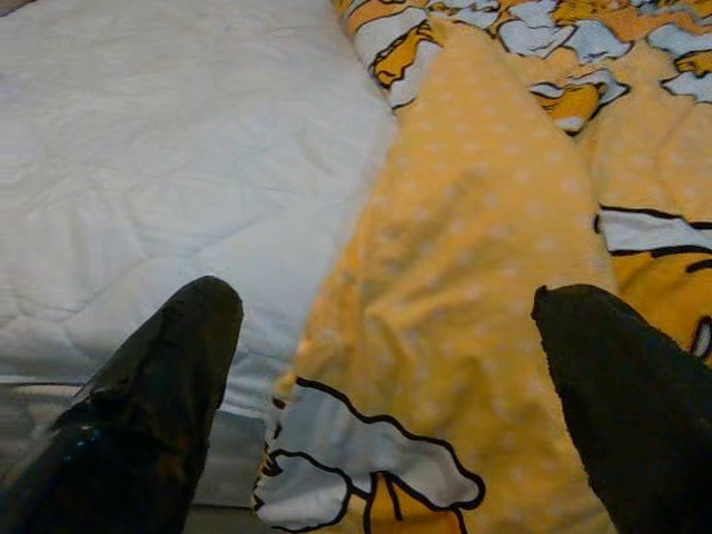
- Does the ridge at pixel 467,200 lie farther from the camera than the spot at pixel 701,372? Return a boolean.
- true
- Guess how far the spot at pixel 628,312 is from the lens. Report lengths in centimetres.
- 8.0 cm
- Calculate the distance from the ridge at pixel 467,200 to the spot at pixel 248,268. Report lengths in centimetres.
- 17.5 cm
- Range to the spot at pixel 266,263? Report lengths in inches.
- 14.1 in
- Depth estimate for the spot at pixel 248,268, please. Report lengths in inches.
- 14.0 in
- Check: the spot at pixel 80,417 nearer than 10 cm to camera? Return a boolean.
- true
